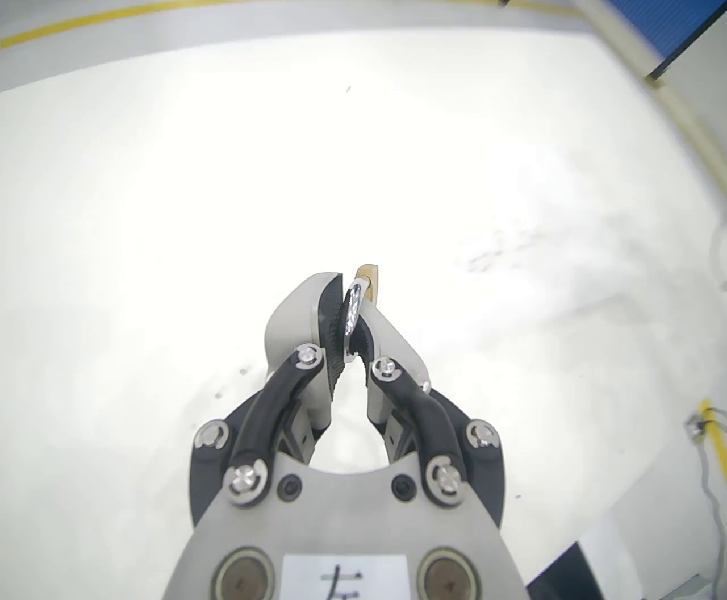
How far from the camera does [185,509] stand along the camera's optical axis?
176 millimetres

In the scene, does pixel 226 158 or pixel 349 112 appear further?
pixel 349 112

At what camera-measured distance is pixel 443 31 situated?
34.8 cm

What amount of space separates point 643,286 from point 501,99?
0.29 metres

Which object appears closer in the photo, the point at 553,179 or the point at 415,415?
the point at 415,415

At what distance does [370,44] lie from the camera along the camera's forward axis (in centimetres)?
31.3

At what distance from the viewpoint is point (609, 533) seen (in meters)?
0.23

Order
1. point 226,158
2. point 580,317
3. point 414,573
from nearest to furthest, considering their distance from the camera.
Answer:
point 414,573 → point 226,158 → point 580,317

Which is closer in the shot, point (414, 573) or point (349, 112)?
point (414, 573)

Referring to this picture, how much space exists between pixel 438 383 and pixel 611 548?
0.801ft

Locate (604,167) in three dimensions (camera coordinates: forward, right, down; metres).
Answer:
(0.339, 0.334, -0.177)

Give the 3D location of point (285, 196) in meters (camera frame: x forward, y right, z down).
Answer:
(0.242, -0.061, -0.093)

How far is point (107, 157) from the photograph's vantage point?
0.729 ft

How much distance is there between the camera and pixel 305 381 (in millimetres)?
83

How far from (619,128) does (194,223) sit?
0.59 m

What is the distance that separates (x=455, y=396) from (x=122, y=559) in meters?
0.27

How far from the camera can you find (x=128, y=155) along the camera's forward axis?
0.23 metres

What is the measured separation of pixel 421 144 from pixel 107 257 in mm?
308

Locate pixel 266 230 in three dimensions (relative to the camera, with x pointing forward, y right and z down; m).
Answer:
(0.231, -0.075, -0.059)

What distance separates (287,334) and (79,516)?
22.0cm

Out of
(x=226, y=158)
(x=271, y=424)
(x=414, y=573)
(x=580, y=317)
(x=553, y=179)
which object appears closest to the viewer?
(x=414, y=573)

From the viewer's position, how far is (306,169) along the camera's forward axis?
0.828ft

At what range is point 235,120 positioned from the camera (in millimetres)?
253
